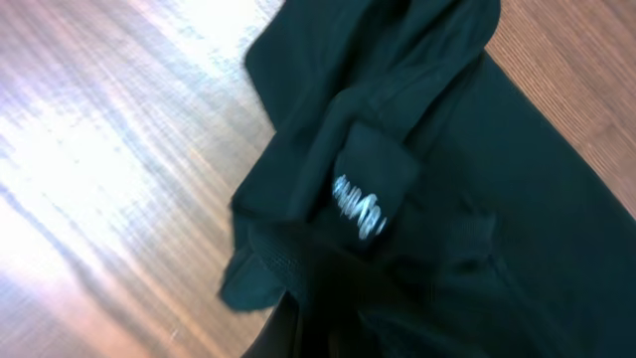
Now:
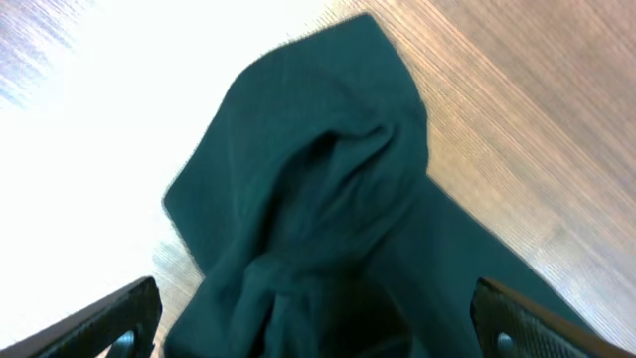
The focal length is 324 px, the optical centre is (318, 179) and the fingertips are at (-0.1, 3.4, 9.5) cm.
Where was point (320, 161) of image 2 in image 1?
[394, 22]
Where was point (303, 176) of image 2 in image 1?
[377, 36]
